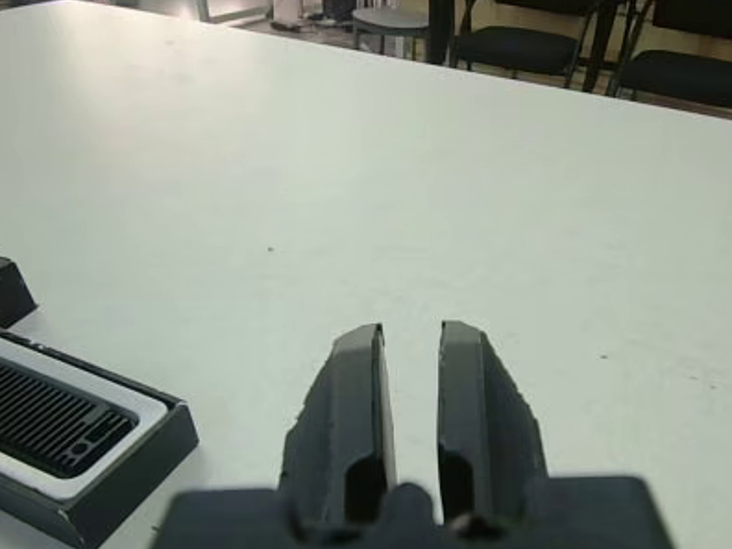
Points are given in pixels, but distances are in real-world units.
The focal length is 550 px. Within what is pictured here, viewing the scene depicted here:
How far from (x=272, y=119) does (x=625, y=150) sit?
0.29 m

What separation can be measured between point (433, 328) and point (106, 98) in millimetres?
410

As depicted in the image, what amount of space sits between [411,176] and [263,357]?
20.6 cm

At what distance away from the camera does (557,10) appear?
253.7 cm

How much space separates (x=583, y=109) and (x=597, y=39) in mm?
2150

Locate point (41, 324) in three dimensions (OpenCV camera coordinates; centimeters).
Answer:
(-14.3, 2.3, 25.8)

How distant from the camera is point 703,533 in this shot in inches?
6.32

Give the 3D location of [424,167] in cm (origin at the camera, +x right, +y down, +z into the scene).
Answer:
(4.3, -7.7, 41.2)

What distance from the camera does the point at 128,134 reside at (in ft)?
1.50

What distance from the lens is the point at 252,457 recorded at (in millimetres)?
191

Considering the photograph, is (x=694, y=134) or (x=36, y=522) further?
(x=694, y=134)

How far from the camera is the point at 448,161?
423 millimetres

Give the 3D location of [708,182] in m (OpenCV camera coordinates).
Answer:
(0.254, -0.069, 0.399)

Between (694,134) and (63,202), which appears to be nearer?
(63,202)

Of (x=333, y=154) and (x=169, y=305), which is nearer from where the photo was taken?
(x=169, y=305)

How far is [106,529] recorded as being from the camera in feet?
0.54

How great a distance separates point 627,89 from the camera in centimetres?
222.8

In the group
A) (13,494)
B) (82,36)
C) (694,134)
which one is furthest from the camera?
(82,36)

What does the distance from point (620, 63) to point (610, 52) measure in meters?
0.20

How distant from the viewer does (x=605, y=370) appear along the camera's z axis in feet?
0.75

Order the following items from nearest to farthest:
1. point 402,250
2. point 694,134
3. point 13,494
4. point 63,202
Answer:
point 13,494 < point 402,250 < point 63,202 < point 694,134

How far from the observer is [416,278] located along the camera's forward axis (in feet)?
0.95

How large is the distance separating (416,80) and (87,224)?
0.38 m
